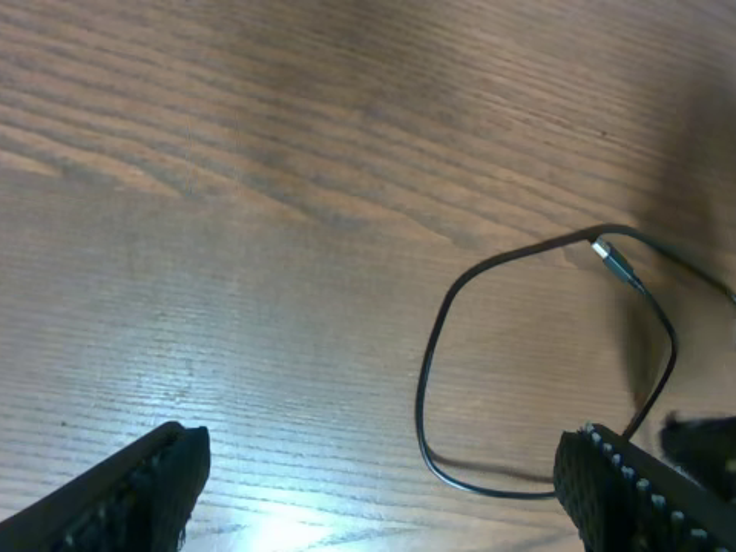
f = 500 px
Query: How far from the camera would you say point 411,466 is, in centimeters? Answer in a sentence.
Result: The range from the camera to point 411,466 is 31.2 centimeters.
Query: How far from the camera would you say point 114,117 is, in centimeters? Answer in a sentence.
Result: The range from the camera to point 114,117 is 26.7 centimeters.
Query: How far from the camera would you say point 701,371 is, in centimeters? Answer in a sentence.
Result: The range from the camera to point 701,371 is 35.6 centimeters.
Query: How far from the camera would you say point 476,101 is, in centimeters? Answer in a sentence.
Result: The range from the camera to point 476,101 is 30.9 centimeters.
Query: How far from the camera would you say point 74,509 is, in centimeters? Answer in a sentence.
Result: The range from the camera to point 74,509 is 6.4 centimeters.
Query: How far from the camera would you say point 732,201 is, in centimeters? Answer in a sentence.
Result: The range from the camera to point 732,201 is 35.5 centimeters.
